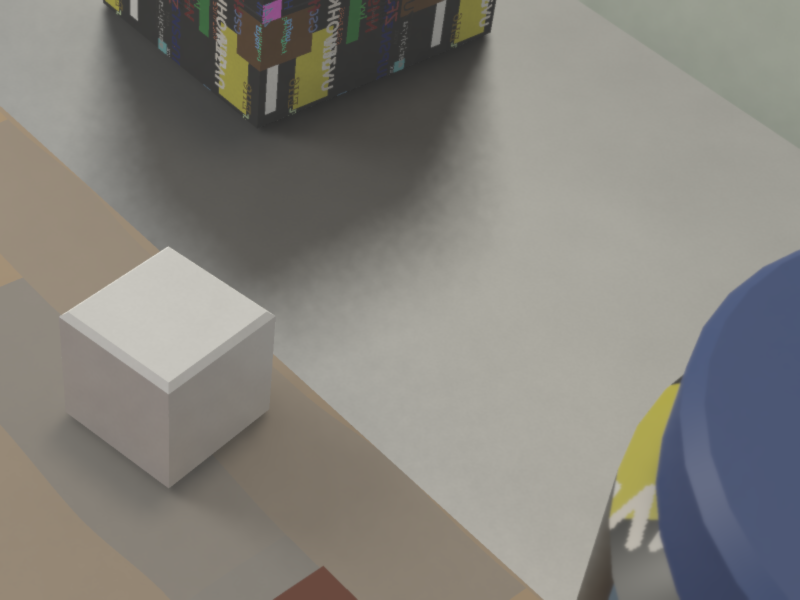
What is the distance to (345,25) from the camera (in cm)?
40.6

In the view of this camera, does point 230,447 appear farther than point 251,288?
No

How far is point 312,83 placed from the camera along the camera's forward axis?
0.411 m

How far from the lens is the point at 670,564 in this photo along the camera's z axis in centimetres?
14.6

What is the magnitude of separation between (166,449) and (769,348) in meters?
0.170

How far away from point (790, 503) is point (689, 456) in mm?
11

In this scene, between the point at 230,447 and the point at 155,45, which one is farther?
the point at 155,45

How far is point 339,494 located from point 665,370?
0.092m

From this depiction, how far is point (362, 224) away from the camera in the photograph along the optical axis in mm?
381

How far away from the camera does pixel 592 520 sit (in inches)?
12.43

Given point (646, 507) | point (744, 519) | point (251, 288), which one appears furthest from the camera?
point (251, 288)

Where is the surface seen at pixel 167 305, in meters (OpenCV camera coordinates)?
(-0.048, 0.001, 0.302)

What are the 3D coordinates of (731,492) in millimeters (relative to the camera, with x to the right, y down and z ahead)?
(31, 18, 137)

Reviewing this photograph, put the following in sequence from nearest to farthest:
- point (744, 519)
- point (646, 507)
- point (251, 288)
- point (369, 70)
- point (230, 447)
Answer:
point (744, 519) → point (646, 507) → point (230, 447) → point (251, 288) → point (369, 70)

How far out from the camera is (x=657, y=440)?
0.539 ft

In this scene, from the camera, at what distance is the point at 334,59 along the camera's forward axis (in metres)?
0.411

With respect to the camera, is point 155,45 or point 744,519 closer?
point 744,519

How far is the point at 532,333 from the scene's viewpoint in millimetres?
357

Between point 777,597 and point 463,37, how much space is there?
1.103 ft

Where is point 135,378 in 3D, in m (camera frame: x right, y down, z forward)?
(-0.053, 0.016, 0.290)

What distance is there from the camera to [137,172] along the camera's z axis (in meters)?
0.387

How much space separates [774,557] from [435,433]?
0.655ft

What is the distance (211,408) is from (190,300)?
0.075ft
